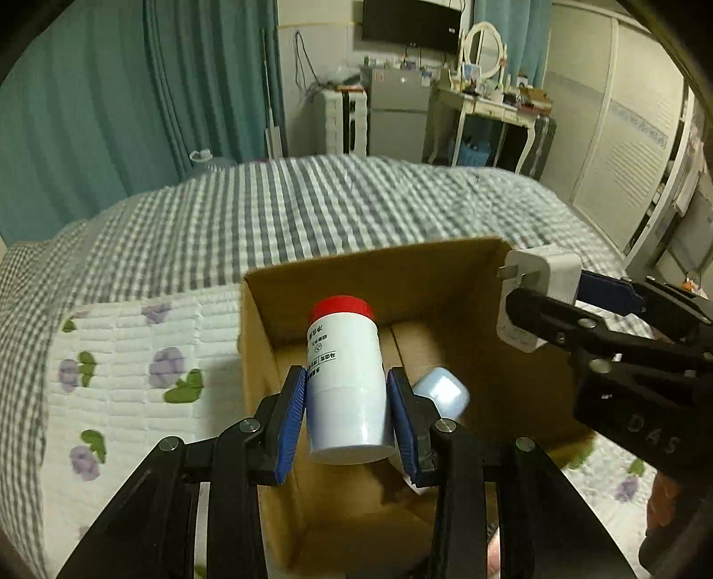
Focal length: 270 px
(1) distance from camera to the surface at <535, 303>? Roughly is fine.
Solution: 9 centimetres
(2) distance from camera to the surface at <419, 234>? Roughly is fine.
Solution: 34 centimetres
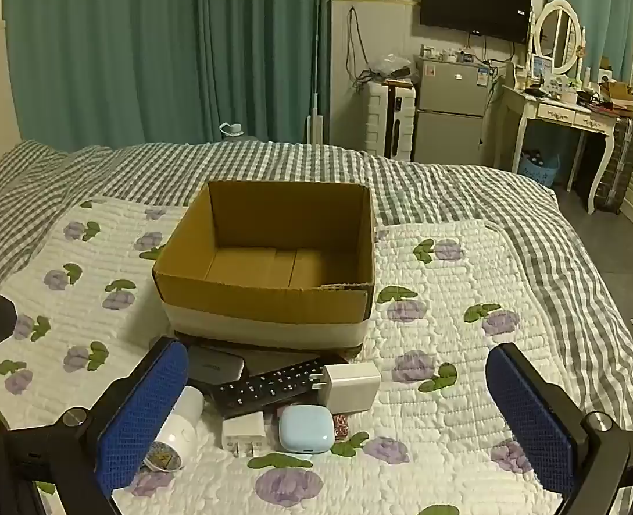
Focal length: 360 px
(3) distance from camera to the surface at <103, 137>? Roughly is fine.
Solution: 136 centimetres
(4) distance from camera to the surface at <172, 475>? Roughly is fine.
Solution: 23 centimetres
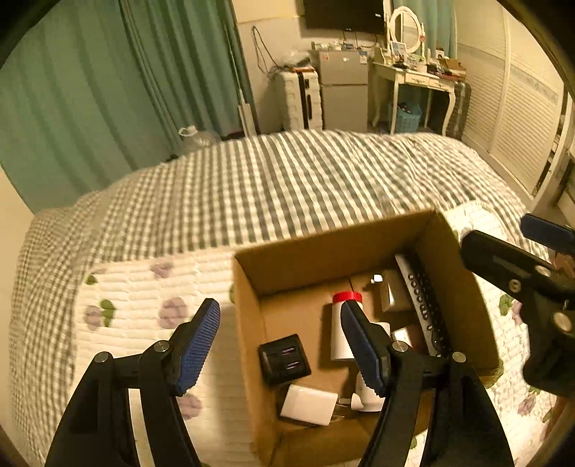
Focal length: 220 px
(5) distance from camera to the surface at <228, 281>? Roughly is fine.
Solution: 27 centimetres
(6) distance from camera to the surface at <104, 138>? Roughly is fine.
Solution: 91 centimetres
